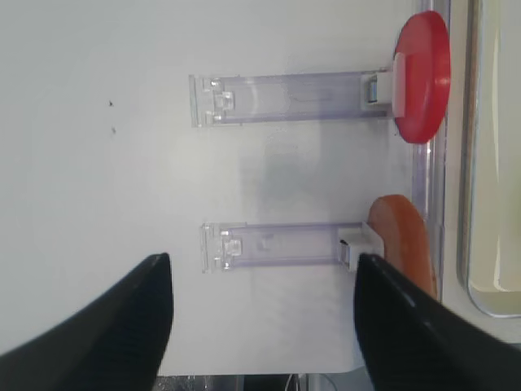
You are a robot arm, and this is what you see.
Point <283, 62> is 0 millimetres above the tabletop.
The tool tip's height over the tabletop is 189 millimetres.
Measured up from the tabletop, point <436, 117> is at 77 millimetres.
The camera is 304 millimetres above the tabletop.
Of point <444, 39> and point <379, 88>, point <379, 88> is lower.
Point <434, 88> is 82 millimetres above the tabletop.
